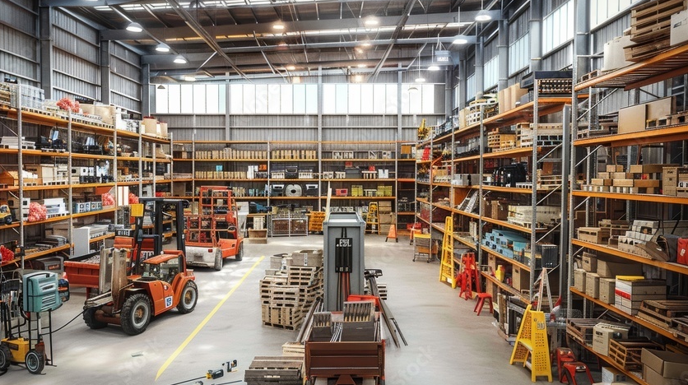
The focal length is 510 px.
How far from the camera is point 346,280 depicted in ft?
31.1

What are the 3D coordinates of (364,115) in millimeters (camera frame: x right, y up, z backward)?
(1090, 4057, -27201)

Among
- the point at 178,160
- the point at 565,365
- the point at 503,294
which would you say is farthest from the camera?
the point at 178,160

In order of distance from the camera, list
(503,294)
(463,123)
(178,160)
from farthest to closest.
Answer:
(178,160)
(463,123)
(503,294)

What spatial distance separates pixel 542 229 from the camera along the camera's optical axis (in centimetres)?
941

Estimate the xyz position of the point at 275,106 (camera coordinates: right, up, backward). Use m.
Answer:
(-3.67, 4.57, -27.20)

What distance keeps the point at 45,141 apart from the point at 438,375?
1225 cm

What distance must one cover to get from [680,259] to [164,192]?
890 inches

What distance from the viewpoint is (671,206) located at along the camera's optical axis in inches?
321

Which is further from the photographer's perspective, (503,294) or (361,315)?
(503,294)

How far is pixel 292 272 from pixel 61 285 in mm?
5652

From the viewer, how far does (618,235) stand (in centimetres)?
739

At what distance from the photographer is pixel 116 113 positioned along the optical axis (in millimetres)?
17845

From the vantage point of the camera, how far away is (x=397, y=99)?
27.2 meters

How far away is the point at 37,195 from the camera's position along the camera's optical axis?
612 inches

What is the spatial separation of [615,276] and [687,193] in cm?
195

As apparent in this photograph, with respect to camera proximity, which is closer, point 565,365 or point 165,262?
point 565,365

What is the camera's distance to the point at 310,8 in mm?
20469

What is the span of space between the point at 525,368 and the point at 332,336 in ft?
10.2

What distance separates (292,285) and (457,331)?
11.1ft

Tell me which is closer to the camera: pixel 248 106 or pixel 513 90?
pixel 513 90

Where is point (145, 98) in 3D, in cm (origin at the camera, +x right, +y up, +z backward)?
(-1009, 478, -2570)

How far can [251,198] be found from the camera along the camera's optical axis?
25.5m
